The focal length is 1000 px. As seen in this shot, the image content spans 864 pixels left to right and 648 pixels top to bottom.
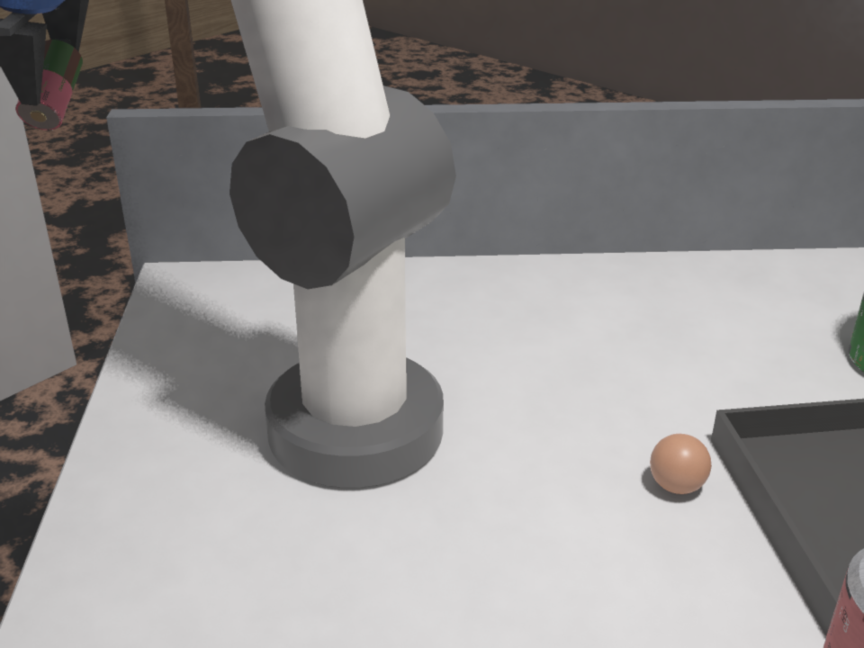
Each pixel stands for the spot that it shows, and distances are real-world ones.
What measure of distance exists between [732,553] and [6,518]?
56.92 inches

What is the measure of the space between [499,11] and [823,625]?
3549 mm

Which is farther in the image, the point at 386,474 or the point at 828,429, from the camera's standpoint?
the point at 828,429

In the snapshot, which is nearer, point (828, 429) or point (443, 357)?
point (828, 429)

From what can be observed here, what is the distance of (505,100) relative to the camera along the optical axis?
353.9 cm

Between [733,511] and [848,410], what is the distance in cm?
13.2

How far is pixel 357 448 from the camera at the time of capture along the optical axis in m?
0.653

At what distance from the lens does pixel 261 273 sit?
0.923m

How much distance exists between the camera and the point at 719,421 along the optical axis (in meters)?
0.699

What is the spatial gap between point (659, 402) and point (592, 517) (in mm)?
143

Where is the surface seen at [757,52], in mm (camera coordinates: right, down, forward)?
(1051, -876, 3225)

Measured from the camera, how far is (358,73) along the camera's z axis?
0.569 meters

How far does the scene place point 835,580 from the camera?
0.599 meters

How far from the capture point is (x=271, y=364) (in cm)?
79.6

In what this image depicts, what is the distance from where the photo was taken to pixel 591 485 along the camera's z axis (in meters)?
0.675

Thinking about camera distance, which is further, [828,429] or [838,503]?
[828,429]

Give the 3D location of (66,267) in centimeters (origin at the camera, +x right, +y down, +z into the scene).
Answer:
(-90.9, -14.0, 248.1)
